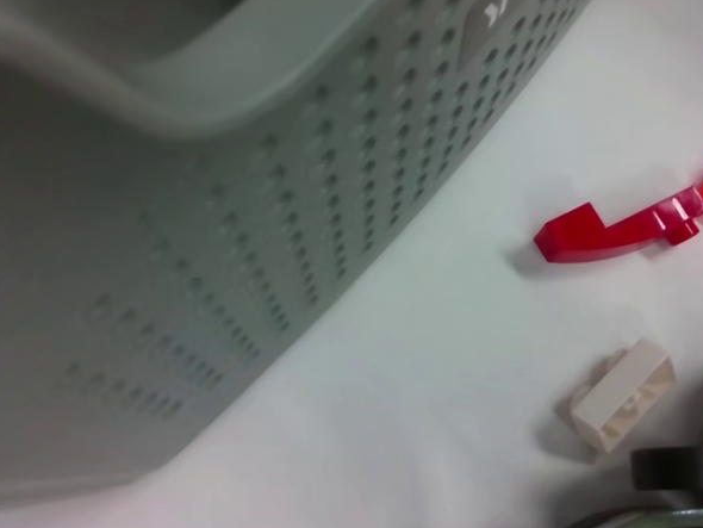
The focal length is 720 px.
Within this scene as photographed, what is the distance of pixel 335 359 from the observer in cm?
22.3

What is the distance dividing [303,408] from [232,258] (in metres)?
0.11

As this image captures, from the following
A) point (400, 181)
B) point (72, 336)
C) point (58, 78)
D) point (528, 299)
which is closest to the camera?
point (58, 78)

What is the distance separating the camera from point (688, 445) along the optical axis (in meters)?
0.22

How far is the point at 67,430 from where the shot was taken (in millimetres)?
122

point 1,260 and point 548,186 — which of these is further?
point 548,186

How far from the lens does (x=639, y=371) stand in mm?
209

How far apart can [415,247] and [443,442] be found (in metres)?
0.06

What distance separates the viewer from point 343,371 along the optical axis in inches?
8.74

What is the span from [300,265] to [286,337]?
4.7 centimetres

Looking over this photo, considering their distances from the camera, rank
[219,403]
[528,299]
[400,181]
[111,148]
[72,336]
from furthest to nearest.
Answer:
[528,299], [219,403], [400,181], [72,336], [111,148]

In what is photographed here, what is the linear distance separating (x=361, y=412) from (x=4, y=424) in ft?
0.43

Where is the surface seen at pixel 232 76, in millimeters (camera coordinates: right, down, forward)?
(-12, -18, 71)

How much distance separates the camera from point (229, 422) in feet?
0.72

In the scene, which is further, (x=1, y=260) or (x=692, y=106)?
(x=692, y=106)

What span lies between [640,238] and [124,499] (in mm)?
171

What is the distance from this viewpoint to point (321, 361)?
0.731 feet

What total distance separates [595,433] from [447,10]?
13.5 centimetres

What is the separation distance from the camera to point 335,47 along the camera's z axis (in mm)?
76

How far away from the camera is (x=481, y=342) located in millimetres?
224

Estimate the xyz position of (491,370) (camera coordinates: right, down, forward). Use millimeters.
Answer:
(43, 32, 222)

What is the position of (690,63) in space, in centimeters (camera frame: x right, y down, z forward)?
(11.6, -6.8, 25.1)

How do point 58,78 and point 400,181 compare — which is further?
point 400,181
